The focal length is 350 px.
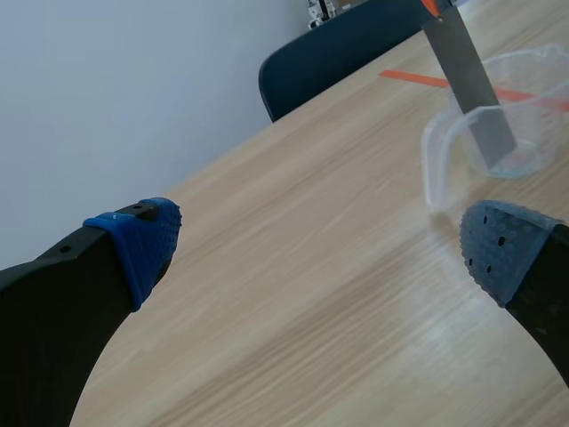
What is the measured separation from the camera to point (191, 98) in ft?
4.040

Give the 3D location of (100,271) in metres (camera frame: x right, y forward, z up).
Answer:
(-0.044, 0.082, -0.012)

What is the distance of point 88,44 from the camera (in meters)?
0.954

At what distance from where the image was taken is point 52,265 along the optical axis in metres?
0.068

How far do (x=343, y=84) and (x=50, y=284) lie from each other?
2.131 feet

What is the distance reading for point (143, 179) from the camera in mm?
1085

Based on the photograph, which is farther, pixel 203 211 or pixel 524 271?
pixel 203 211

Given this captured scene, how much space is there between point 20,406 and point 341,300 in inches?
10.26

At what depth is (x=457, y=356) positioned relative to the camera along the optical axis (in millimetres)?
232

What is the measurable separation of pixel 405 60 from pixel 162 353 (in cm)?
60.3

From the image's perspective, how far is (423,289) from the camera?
27.8 cm

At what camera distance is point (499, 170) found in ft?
1.051

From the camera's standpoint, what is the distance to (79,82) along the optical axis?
0.940 metres

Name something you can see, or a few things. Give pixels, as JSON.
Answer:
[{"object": "beaker", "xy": [511, 133]}]

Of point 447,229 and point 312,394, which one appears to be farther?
point 447,229

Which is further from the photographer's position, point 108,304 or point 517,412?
point 517,412

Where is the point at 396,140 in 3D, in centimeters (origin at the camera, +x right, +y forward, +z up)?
(13.9, 44.8, 10.1)

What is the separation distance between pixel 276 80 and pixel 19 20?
683mm
